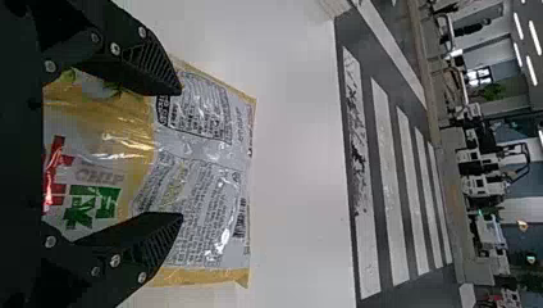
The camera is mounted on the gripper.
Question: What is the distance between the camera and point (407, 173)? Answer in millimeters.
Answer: approximately 3739 millimeters

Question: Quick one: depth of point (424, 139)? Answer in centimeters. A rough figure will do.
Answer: approximately 516 centimeters

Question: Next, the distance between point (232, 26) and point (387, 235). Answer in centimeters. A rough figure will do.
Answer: approximately 284 centimeters

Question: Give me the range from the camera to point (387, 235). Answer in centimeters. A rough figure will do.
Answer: approximately 275 centimeters

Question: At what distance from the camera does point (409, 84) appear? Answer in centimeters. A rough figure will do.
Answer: approximately 494 centimeters

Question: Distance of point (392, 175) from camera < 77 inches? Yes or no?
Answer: no

